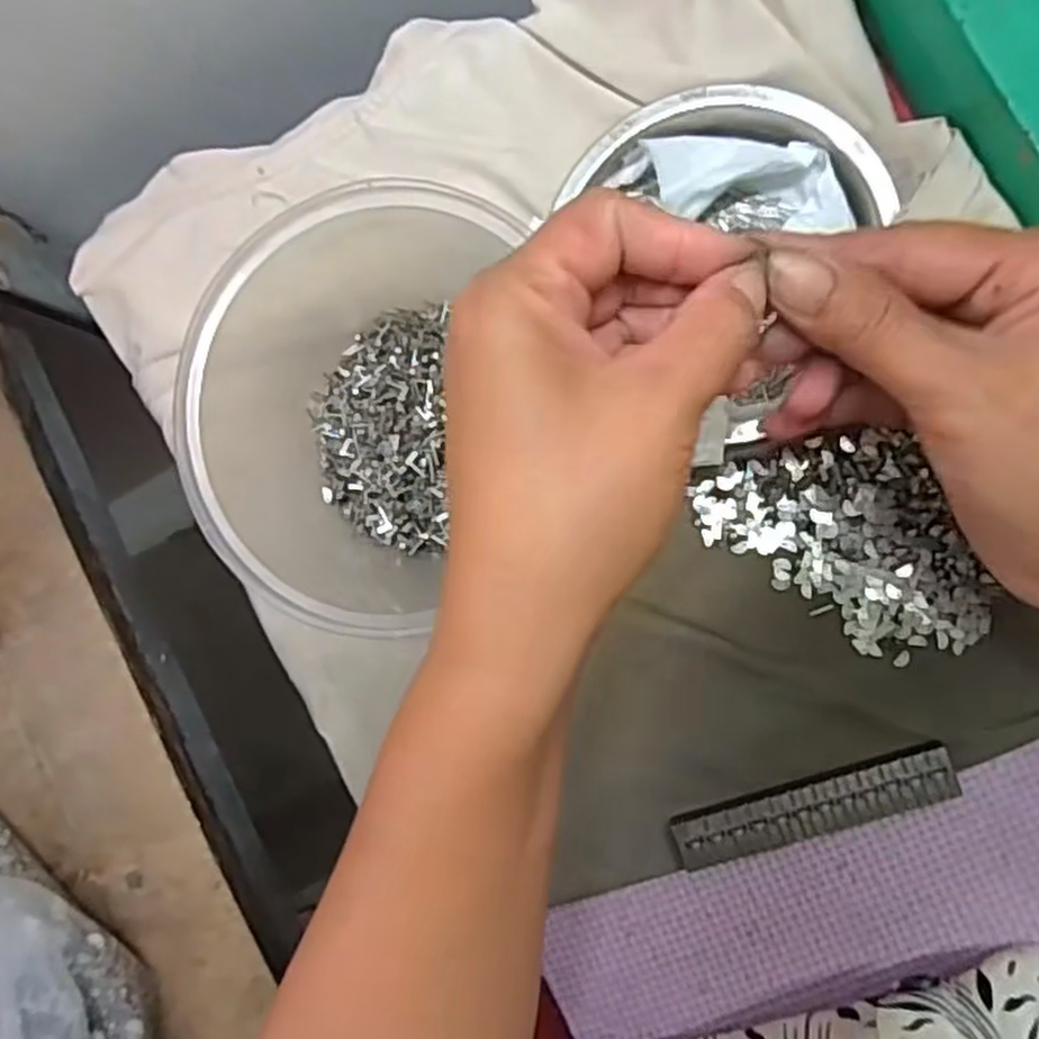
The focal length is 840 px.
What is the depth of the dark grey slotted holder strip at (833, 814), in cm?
30.2
